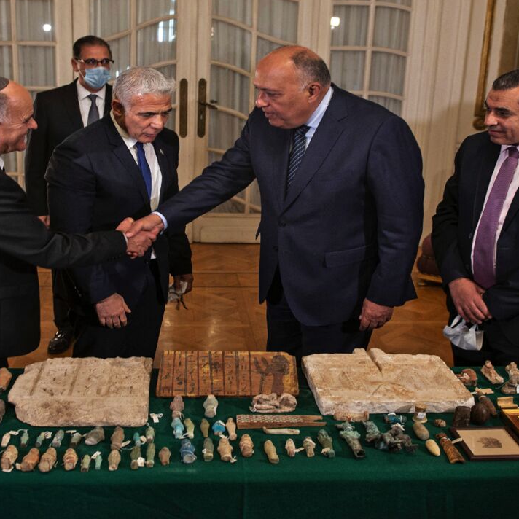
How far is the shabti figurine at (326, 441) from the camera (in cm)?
183.0
